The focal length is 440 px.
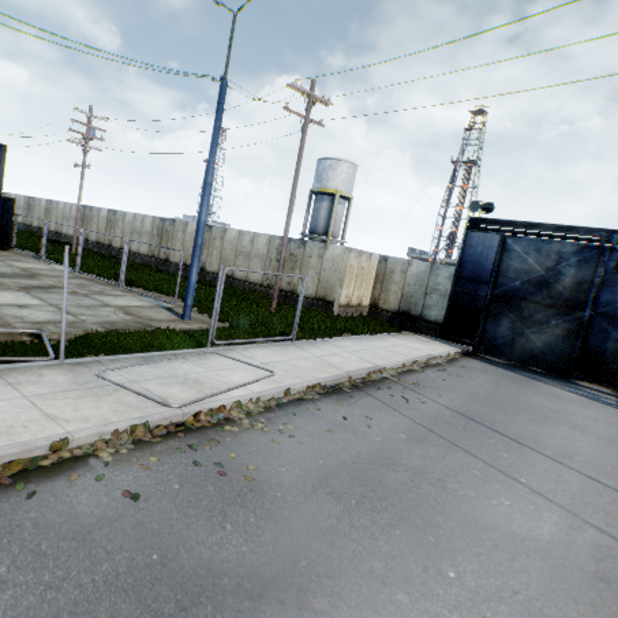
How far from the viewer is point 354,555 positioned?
4.76 metres

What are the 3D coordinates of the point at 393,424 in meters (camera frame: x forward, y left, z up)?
(9.08, -1.69, -2.36)

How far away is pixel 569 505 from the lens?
23.5 feet

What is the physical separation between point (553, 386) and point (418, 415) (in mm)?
9315

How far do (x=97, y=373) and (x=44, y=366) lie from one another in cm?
97

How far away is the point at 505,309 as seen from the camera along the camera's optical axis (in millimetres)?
20856

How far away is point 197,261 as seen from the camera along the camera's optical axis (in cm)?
1400

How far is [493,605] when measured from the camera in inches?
178

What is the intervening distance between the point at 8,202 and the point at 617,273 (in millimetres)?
29642

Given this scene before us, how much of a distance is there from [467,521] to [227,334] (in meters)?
9.01

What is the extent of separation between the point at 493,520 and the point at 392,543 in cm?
186

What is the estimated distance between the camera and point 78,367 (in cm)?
790

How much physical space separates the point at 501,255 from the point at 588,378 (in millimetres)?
6254

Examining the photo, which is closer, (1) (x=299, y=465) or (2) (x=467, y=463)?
(1) (x=299, y=465)

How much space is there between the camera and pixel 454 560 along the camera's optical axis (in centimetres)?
510

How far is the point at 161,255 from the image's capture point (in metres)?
29.6

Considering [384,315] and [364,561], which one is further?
[384,315]

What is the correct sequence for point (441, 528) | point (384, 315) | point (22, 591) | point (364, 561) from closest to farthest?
1. point (22, 591)
2. point (364, 561)
3. point (441, 528)
4. point (384, 315)

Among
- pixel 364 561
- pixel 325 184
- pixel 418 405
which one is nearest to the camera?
pixel 364 561

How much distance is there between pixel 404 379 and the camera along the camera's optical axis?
13.1m

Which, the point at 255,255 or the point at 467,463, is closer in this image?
the point at 467,463

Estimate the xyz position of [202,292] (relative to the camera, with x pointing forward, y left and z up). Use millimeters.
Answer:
(19638, 4914, 748)

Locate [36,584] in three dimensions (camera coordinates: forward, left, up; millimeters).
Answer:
(3443, 2244, -2263)
